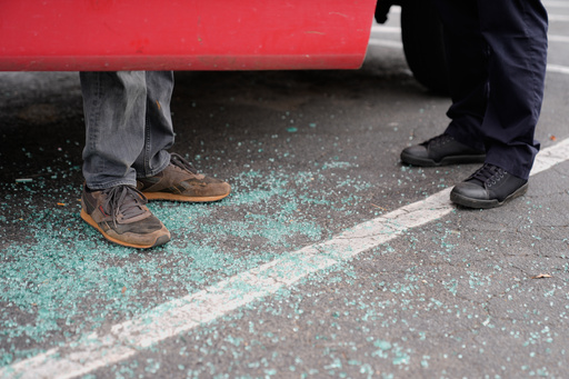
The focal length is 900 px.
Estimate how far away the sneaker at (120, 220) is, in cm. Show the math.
Edge pixels: (84, 186), (169, 240)
Actual size across the line of sight ~ 25.1 cm
Apparent size = sqrt((169 - 84)**2 + (240 - 186)**2) = 101 px
Distance = focal length * actual size / apparent size = 900 * 25.1 / 101 = 223.7 cm
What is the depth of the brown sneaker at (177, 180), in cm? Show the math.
Edge pixels: (136, 181), (230, 186)
Actual size across the line of sight ~ 26.3 cm
Apparent size = sqrt((230 - 136)**2 + (186 - 181)**2) = 94 px
Distance = focal length * actual size / apparent size = 900 * 26.3 / 94 = 251.8 cm
